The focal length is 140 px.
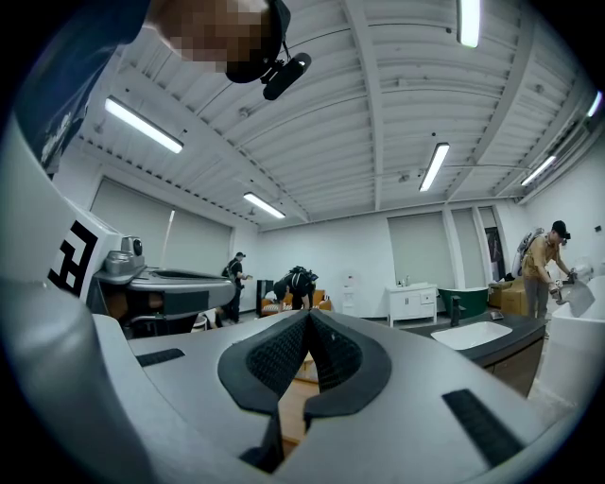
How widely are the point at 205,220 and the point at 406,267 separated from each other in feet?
17.216

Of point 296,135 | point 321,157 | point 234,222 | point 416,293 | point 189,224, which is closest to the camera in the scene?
point 296,135

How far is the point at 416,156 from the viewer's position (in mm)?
1801

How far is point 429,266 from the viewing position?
2812 mm

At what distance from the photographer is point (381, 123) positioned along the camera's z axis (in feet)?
4.006

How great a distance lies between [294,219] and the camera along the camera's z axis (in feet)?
14.010

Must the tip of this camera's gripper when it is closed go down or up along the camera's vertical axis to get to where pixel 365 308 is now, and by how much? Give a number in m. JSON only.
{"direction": "down", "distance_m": 1.538}

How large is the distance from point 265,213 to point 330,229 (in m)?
1.912

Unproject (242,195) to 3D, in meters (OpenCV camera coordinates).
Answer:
(-1.537, -1.062, 3.020)

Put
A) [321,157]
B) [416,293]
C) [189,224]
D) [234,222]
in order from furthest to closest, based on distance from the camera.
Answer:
[234,222]
[189,224]
[416,293]
[321,157]

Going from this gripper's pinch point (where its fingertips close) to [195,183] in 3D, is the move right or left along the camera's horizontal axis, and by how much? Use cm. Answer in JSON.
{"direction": "left", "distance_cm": 238.6}

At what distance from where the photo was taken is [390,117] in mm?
1275

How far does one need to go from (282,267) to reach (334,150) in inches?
132.03

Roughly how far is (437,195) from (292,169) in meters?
3.501

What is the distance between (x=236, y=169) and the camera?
2.199 meters

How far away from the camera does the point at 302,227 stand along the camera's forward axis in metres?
4.240

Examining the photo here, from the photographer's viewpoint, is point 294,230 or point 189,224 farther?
point 294,230

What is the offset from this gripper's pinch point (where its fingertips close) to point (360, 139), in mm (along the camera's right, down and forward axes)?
(707, -1459, 1559)

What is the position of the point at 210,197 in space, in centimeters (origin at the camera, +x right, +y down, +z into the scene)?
(-239.5, -107.3, 297.2)

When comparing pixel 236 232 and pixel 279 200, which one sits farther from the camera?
pixel 236 232

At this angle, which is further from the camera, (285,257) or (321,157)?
(285,257)

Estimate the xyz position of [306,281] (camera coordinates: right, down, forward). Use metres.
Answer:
(-0.041, 0.575, 2.024)

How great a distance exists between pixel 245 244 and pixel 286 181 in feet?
8.554

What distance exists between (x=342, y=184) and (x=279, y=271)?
9.770ft

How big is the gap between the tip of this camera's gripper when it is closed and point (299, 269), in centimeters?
202.2

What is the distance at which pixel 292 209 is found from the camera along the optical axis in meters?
3.346

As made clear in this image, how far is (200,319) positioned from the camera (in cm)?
171.1
